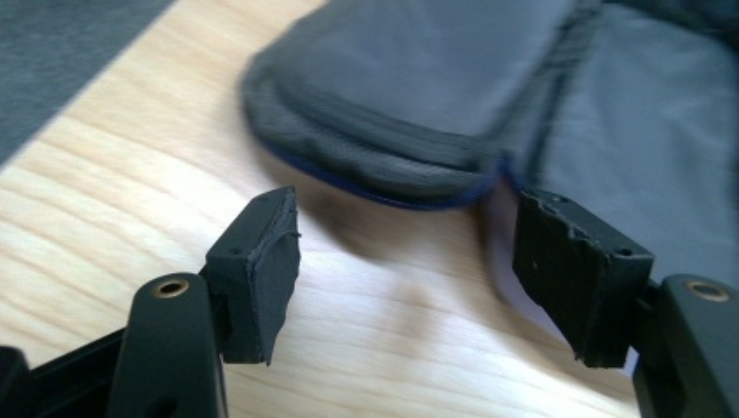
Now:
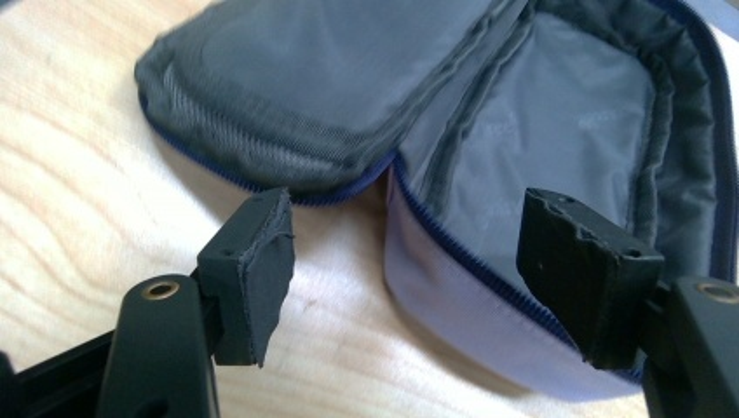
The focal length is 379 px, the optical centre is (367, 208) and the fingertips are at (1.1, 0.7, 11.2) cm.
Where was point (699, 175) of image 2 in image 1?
out of view
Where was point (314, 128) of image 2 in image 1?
[422, 133]
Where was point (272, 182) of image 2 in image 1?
[392, 190]
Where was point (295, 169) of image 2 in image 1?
[414, 176]
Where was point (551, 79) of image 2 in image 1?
[628, 69]
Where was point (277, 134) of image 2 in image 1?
[388, 142]
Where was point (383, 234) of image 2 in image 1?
[483, 235]
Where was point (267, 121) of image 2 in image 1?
[375, 130]
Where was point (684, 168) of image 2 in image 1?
out of view
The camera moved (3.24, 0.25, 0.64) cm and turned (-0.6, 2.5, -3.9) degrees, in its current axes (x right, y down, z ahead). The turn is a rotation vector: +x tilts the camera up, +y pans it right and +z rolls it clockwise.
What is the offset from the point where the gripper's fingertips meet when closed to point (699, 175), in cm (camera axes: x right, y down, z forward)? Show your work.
Match in image 1: out of view, so can't triangulate
Estimated depth: about 19.1 cm
Right of the camera: about 17.0 cm
Down from the camera: about -1.7 cm
Offset = (right, down, depth) - fingertips = (17.0, -1.7, 19.1) - (1.1, 0.7, 11.2) = (15.9, -2.4, 7.9) cm
Between the fingers? no
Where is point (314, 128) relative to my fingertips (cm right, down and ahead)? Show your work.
Match in image 1: (422, 133)
Lens distortion: small
With the camera's turn undone = (422, 133) rotated by (0.6, -2.5, 3.9) degrees = (410, 133)
Parallax in x = 410 - 314 = 96 px
Pixels from centre = 410 - 367 = 43 px
Depth = (focal length * move right - pixels from centre * move ahead) / parallax = (379 * 3.24 - 43 * 0.64) / 96 = (1227.96 - 27.52) / 96 = 1200.44 / 96 = 12.5 cm
Right of the camera = (x - centre x) * depth / focal length = (314 - 367) * 12.5 / 379 = -1.7 cm
Down from the camera = (y - centre y) * depth / focal length = (128 - 208) * 12.5 / 379 = -2.6 cm
Offset = (right, down, depth) - fingertips = (-1.7, -2.6, 12.5) - (1.1, 0.7, 11.2) = (-2.8, -3.3, 1.3) cm
Between the fingers? no
